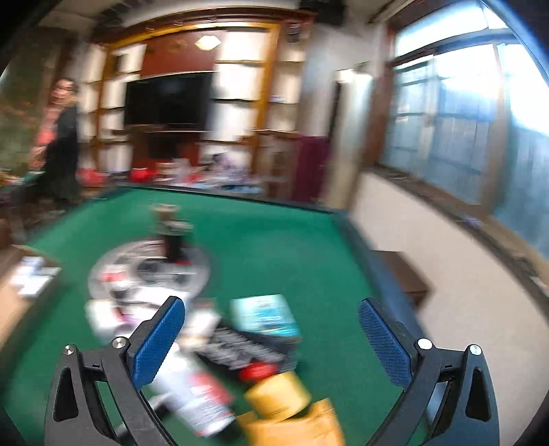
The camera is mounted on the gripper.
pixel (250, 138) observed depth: 2.0 metres
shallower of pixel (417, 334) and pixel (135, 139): pixel (417, 334)
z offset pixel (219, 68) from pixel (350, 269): 1.3 metres
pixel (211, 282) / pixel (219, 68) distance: 2.4 metres
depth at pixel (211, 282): 0.3 metres
